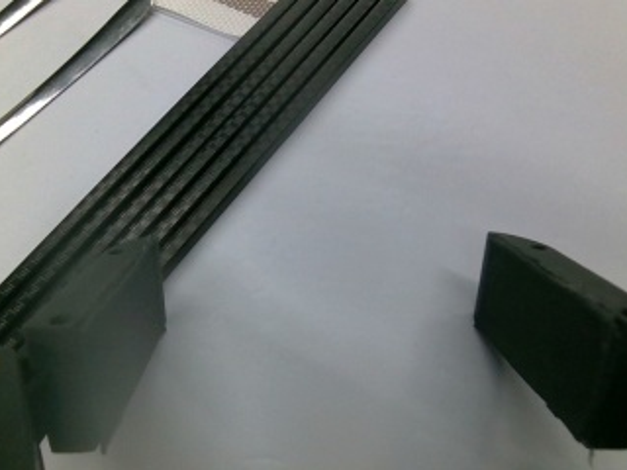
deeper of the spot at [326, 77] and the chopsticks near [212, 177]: spot at [326, 77]
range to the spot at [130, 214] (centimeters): 11.5
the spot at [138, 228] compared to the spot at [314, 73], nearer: spot at [138, 228]
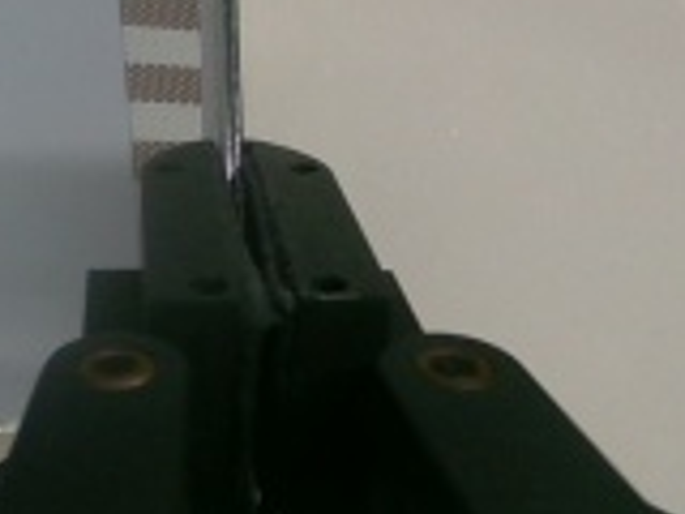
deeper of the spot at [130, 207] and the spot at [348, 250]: spot at [130, 207]
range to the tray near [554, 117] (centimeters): 24.2
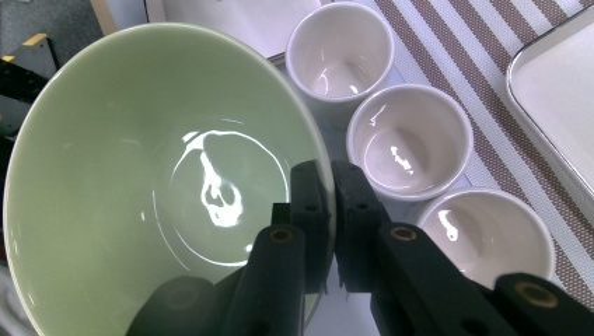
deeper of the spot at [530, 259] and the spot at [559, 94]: spot at [559, 94]
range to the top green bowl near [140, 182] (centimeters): 14.7
